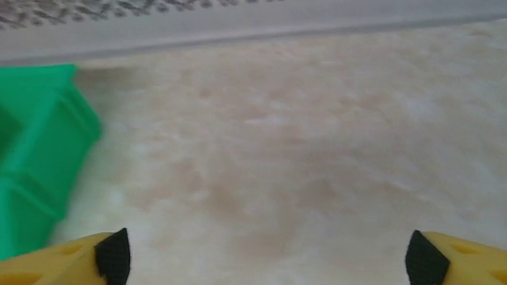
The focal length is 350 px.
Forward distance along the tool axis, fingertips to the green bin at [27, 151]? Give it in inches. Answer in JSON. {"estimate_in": 6.4}
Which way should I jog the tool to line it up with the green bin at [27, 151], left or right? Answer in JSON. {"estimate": "left"}
